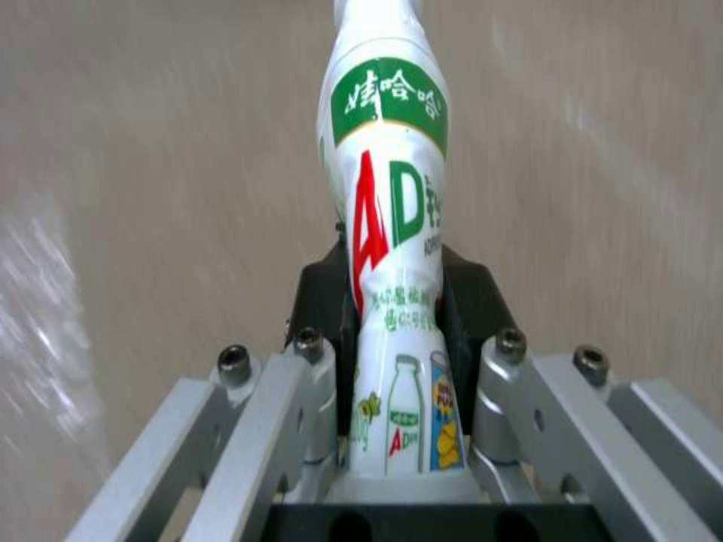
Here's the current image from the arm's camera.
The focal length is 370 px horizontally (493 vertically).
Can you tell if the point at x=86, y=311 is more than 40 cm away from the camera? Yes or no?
No.

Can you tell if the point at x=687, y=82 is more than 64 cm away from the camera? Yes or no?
No.

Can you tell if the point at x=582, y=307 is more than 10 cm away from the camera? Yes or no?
Yes.

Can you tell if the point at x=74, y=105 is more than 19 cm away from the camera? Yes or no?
Yes.

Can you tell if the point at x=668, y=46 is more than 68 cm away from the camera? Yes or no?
No.

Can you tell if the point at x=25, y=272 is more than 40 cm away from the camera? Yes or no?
No.

